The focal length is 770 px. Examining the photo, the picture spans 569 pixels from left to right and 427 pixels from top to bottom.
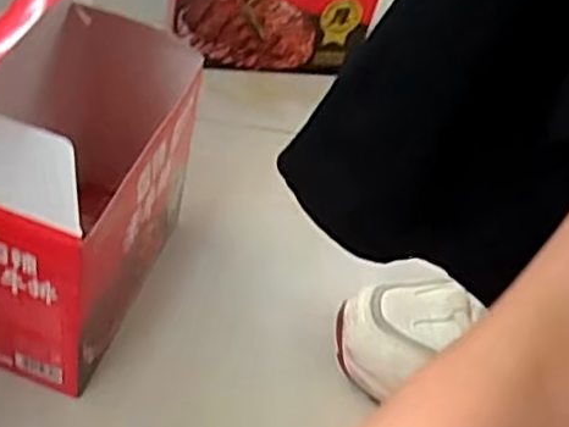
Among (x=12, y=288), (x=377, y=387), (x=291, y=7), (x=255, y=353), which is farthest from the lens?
(x=291, y=7)

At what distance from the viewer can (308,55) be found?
73.6 cm

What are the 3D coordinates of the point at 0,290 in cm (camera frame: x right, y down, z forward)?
(-16.0, 4.3, 41.3)

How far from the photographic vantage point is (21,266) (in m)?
0.393

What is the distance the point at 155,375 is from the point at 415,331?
179mm

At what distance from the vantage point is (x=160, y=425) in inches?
20.08

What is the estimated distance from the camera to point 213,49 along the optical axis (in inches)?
28.22

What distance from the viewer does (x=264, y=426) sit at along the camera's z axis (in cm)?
51.9

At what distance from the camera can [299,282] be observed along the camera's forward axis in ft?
1.924

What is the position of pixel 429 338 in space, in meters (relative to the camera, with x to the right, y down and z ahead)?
(0.089, 0.079, 0.494)

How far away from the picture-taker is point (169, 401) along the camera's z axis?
1.709 ft

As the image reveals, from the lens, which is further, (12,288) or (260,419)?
(260,419)

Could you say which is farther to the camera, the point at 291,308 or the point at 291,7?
the point at 291,7

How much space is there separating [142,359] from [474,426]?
317mm

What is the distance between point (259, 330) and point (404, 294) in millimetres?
108

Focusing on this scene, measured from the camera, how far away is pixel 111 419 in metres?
0.502

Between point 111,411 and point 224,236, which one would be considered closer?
point 111,411

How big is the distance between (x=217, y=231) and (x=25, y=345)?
203 mm

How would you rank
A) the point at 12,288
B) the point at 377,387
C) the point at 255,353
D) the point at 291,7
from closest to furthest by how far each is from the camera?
1. the point at 12,288
2. the point at 377,387
3. the point at 255,353
4. the point at 291,7

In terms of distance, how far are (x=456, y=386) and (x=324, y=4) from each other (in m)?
0.494

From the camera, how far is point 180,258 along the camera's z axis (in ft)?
1.914

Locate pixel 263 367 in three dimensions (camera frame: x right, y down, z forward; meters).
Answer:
(-0.015, 0.111, 0.545)

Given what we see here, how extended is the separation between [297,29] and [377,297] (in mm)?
297
